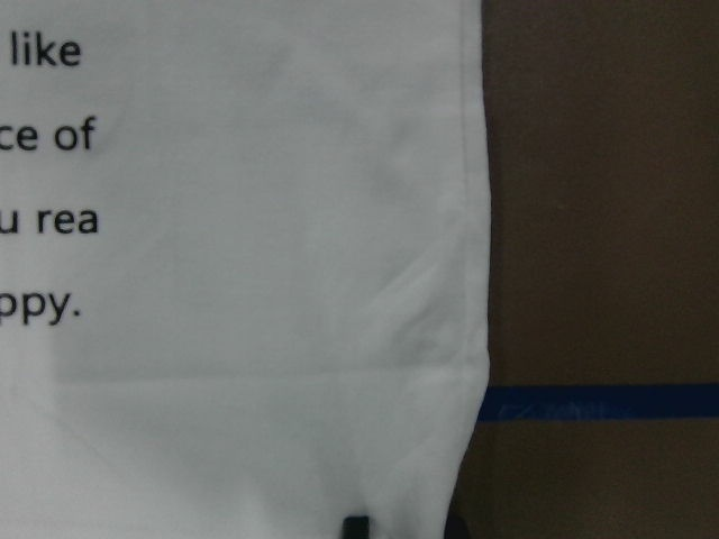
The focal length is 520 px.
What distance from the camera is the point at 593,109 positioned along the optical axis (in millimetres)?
144

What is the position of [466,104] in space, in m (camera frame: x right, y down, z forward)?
(0.029, -0.045, 0.142)

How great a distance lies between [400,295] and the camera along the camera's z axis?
14.4 cm

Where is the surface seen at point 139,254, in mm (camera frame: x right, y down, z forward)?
(-60, -4, 142)

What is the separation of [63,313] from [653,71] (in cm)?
17.6

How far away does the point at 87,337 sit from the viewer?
143mm

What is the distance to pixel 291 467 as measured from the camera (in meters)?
0.145

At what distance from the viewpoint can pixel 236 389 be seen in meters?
0.144

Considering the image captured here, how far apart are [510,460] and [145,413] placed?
104 millimetres

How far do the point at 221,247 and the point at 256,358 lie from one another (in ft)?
0.106

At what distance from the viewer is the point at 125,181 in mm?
141

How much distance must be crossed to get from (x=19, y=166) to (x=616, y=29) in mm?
166

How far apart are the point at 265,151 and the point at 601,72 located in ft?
0.311

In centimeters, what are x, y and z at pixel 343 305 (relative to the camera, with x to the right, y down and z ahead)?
(-0.5, 1.1, 14.4)

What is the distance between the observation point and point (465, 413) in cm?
14.4

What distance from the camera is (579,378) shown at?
0.485 feet

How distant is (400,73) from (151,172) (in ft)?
0.239

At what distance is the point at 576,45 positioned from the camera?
0.142m
